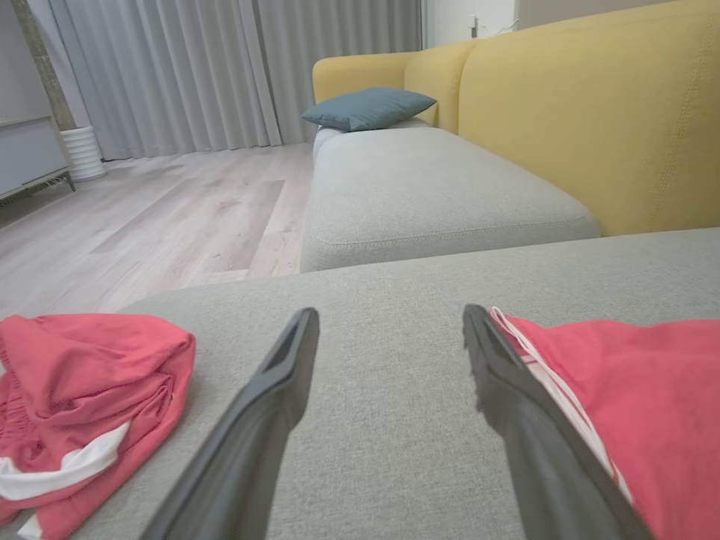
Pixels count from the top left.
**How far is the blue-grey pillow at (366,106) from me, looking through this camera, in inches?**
Approx. 64.5 in

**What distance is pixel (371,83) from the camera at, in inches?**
Approx. 104.4 in

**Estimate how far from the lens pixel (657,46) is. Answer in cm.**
Approx. 54.8 cm

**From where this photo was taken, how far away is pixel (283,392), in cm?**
Approx. 7.8 cm

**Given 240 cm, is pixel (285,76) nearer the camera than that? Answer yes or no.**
No

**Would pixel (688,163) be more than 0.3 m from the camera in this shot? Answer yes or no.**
Yes

